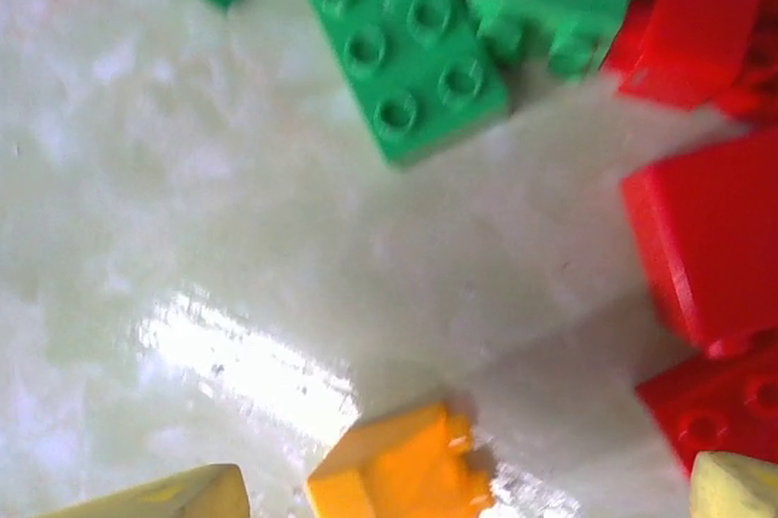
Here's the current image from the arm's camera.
forward fingertip travel left to the orange lego @ [399, 500]: 2 cm
alignment offset from the gripper axis to the orange lego @ [399, 500]: 1 cm left, 3 cm down
